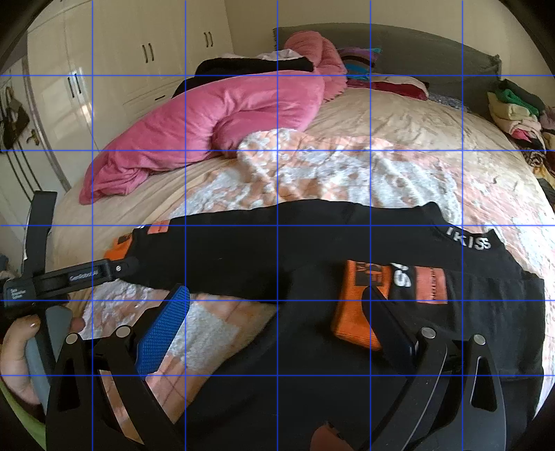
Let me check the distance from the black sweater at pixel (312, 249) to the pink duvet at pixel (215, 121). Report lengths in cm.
43.5

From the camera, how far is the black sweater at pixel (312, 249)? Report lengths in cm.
23.8

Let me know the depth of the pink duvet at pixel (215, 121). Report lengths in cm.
48.6

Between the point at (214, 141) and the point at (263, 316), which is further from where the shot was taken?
point at (214, 141)

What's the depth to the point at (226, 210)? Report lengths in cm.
31.3

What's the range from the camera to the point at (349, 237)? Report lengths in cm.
24.5

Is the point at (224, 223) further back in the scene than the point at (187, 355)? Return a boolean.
True

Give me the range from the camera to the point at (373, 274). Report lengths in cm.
19.7

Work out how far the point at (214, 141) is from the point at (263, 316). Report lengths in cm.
45.6

